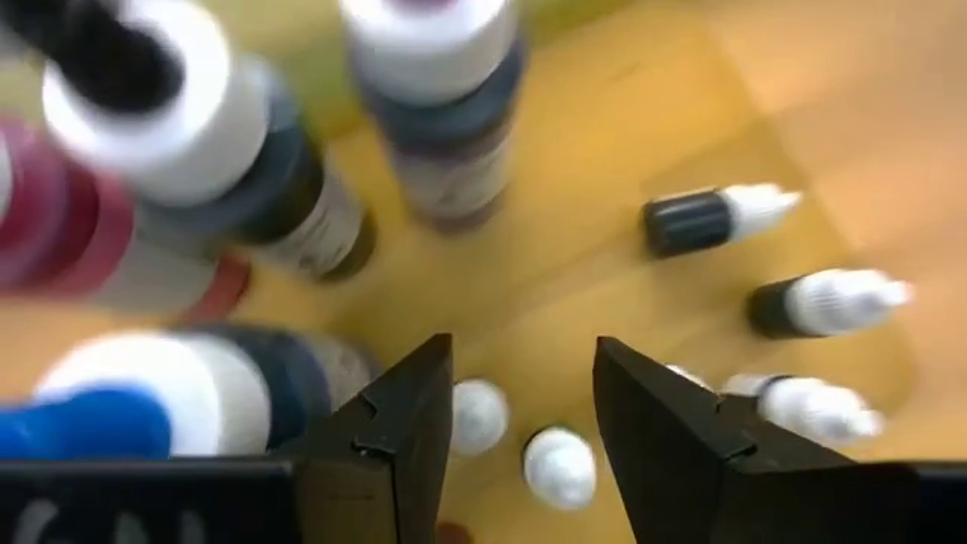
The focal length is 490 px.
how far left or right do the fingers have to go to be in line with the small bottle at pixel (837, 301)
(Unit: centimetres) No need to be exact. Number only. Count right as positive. 8
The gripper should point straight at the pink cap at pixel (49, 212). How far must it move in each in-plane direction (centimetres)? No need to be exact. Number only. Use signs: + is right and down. [-9, -4]
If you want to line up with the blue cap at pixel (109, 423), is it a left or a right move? left
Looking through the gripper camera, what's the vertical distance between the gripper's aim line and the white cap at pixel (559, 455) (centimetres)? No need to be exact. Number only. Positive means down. 3
